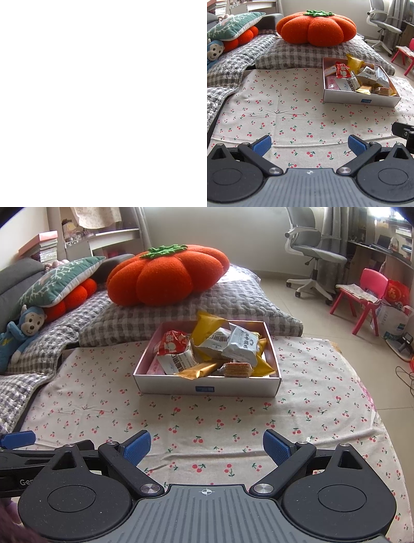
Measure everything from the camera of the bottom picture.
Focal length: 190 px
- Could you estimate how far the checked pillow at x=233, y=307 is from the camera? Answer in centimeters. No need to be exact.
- 46cm
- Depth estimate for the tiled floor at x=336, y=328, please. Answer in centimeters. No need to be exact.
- 113cm
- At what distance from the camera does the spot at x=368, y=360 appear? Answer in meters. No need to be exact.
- 0.88m
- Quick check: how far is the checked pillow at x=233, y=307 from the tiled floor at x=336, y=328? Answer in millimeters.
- 1117mm
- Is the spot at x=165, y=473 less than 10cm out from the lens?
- No
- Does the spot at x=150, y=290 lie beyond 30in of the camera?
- No
